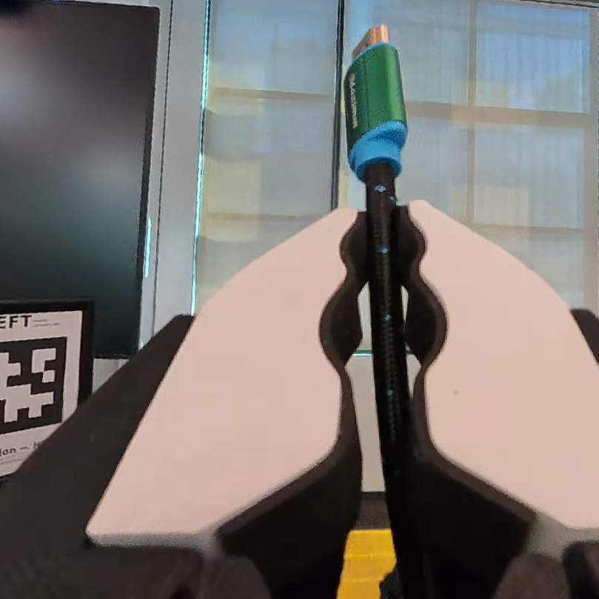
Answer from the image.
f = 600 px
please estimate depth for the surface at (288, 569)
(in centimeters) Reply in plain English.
Maybe 7.7 centimetres.
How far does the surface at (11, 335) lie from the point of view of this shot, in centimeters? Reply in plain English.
Maybe 107.2 centimetres.
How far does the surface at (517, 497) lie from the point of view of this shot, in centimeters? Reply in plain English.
About 6.6 centimetres.
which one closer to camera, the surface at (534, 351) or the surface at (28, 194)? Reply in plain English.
The surface at (534, 351).
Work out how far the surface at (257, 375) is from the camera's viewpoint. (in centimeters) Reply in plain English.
8.7 centimetres or so.
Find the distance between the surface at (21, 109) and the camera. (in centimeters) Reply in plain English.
Approximately 167.4 centimetres.
